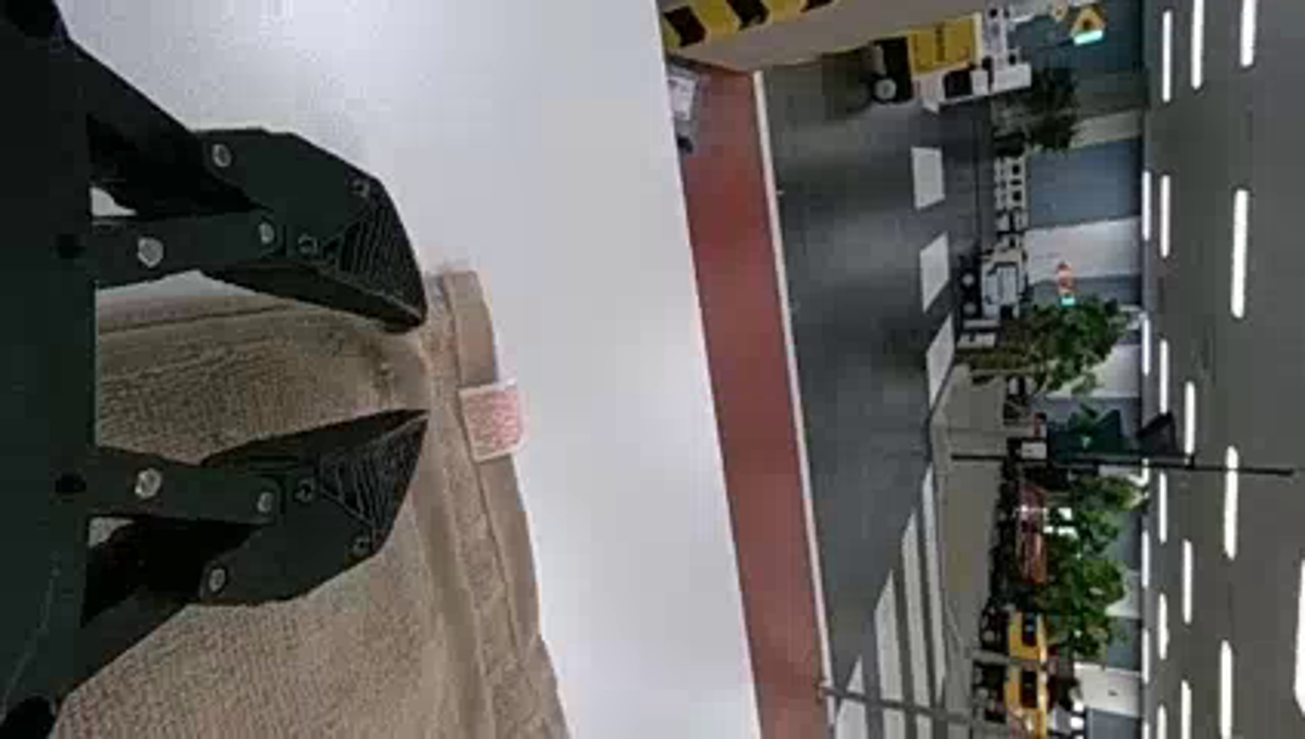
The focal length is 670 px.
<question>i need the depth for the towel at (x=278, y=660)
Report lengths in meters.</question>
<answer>0.183</answer>
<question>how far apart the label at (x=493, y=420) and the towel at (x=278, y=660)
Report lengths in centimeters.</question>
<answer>9.8</answer>
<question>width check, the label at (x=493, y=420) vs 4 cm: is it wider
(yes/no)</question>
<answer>No</answer>
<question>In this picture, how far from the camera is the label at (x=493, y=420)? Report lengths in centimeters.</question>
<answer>24.4</answer>
